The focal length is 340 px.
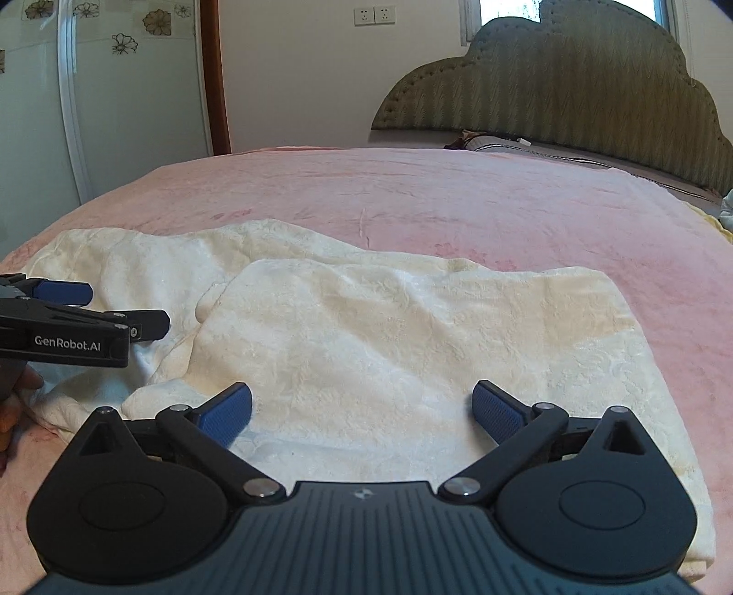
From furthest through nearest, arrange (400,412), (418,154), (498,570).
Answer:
(418,154)
(400,412)
(498,570)

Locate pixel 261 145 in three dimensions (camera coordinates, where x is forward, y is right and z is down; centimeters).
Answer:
(141.6, -49.5, -76.8)

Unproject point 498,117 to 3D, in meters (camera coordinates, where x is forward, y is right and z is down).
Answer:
(1.132, 0.516, -0.760)

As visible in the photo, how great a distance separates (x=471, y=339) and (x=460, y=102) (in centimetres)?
131.6

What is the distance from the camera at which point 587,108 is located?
1.00 meters

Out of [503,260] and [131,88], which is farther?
[131,88]

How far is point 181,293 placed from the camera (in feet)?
0.67

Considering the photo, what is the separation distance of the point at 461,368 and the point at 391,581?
11.8 cm

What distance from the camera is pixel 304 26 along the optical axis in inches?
41.84

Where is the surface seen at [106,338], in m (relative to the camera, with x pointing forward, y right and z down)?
(0.129, -0.125, 0.014)

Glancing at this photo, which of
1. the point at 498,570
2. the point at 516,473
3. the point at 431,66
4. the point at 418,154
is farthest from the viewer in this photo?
the point at 431,66

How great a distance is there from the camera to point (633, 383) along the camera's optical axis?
0.408 ft

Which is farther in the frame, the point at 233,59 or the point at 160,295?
the point at 233,59

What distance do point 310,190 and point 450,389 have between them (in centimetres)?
35.3

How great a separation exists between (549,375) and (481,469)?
0.10 meters

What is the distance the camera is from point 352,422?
0.13 m

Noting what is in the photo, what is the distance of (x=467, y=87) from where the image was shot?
108.7 centimetres

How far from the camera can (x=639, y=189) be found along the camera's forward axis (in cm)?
48.4

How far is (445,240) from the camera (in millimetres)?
283

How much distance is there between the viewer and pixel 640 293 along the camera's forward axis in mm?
207

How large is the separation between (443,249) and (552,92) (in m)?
1.29

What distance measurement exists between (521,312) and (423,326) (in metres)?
0.05
